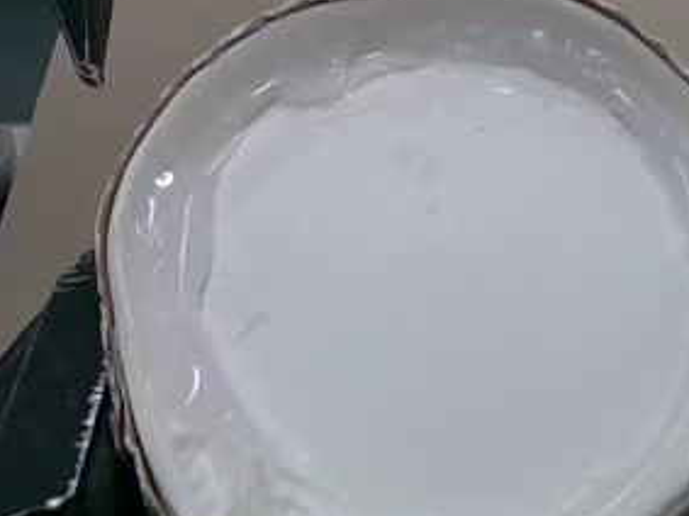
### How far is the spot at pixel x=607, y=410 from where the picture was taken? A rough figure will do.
About 64 millimetres

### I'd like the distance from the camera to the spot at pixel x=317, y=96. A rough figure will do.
About 74 millimetres

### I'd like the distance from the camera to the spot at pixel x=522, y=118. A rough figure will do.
About 73 millimetres

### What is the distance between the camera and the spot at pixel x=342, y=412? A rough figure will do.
About 65 millimetres

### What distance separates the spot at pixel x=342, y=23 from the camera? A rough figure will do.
About 75 millimetres

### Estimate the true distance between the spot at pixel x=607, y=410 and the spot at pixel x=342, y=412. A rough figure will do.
About 18 millimetres

